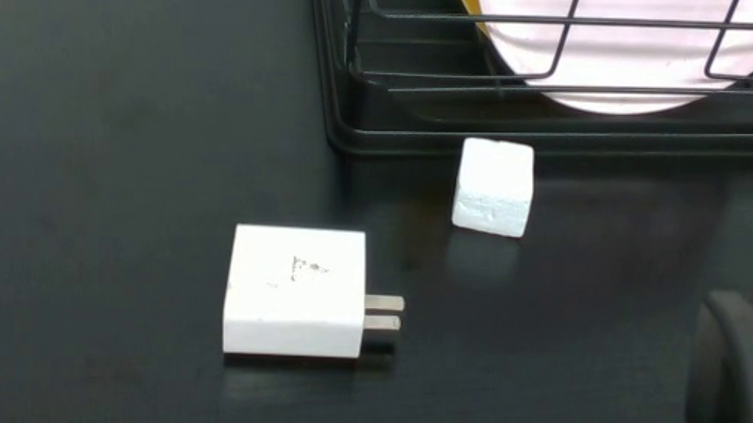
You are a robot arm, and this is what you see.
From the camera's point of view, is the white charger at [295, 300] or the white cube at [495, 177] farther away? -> white cube
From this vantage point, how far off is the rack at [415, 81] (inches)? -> 19.2
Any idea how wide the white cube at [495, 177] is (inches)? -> 1.4
